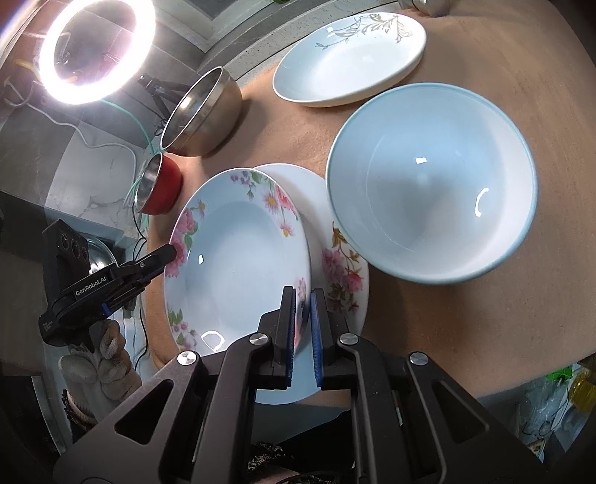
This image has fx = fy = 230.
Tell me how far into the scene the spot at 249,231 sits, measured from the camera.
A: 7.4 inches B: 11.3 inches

A

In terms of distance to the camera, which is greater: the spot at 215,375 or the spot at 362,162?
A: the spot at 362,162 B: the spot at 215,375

A

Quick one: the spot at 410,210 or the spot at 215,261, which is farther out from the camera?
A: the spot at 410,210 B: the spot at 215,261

B

